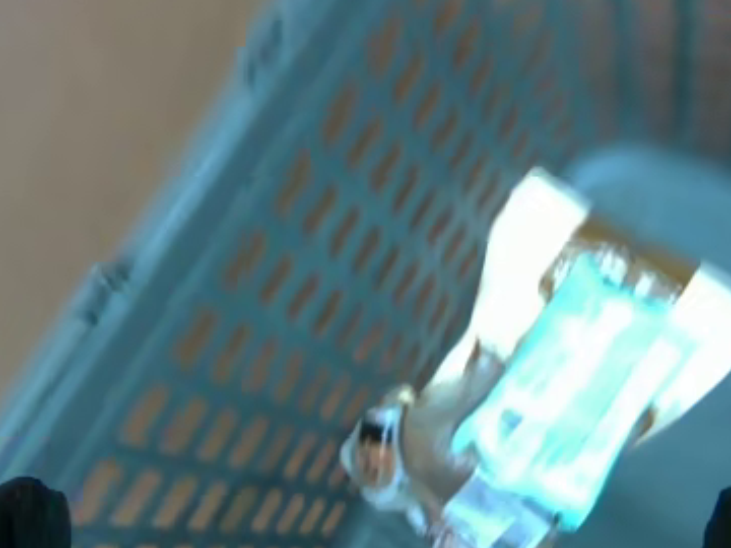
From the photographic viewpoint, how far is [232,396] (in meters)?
0.292

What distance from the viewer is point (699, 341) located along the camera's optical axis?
353 millimetres

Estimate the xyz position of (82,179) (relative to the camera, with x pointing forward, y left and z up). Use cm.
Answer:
(33.4, 14.2, 4.7)

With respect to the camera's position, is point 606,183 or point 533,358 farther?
point 606,183

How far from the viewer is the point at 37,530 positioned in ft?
0.307

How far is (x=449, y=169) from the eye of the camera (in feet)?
1.125

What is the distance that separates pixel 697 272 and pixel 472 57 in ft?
0.583

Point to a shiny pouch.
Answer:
(589, 394)

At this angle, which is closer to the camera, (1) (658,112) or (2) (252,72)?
(2) (252,72)

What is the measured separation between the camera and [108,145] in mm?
335

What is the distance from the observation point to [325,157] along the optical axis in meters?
0.271

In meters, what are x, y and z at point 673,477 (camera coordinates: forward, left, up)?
(0.357, -0.170, -0.113)

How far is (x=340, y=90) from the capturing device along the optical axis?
0.259m

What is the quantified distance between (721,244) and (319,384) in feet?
0.818

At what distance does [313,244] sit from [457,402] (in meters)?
0.148

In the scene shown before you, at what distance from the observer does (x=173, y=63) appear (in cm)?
34.3

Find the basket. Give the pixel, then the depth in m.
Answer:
(234, 264), 0.259 m

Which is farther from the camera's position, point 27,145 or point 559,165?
point 559,165

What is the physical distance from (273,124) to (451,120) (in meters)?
0.116
